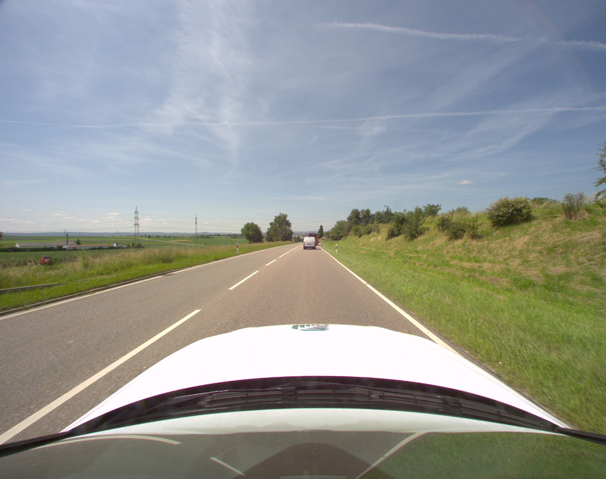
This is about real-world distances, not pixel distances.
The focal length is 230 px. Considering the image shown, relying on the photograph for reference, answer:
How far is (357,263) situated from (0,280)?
13199mm

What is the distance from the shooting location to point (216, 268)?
11.7 m

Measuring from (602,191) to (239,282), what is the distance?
38.2 feet

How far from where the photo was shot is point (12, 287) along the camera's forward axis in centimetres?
697

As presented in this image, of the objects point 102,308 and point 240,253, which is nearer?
point 102,308

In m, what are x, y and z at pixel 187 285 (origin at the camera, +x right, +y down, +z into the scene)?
(-4.03, 1.57, 7.60)

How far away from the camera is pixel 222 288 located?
23.8 feet

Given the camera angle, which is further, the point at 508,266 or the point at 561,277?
the point at 508,266

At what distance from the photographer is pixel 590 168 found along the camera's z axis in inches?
274

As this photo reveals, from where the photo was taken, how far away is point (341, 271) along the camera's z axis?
1040cm

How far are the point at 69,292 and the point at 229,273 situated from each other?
490 cm

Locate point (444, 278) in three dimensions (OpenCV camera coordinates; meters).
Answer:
(4.41, 1.29, 7.29)

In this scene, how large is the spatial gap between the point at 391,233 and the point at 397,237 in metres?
1.57

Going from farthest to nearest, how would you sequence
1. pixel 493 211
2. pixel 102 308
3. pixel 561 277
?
pixel 493 211, pixel 561 277, pixel 102 308

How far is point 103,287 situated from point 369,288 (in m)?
8.33

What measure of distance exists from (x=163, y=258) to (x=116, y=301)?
9199mm

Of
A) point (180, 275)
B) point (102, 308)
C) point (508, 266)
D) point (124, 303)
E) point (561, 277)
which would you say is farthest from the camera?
point (180, 275)

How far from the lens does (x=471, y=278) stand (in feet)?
27.1

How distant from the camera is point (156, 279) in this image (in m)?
8.82

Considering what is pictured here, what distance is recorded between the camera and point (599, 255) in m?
6.28

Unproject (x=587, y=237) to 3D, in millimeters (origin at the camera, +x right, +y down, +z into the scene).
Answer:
(8754, -11, 7083)

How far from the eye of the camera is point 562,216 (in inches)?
348

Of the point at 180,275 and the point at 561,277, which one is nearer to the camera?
the point at 561,277
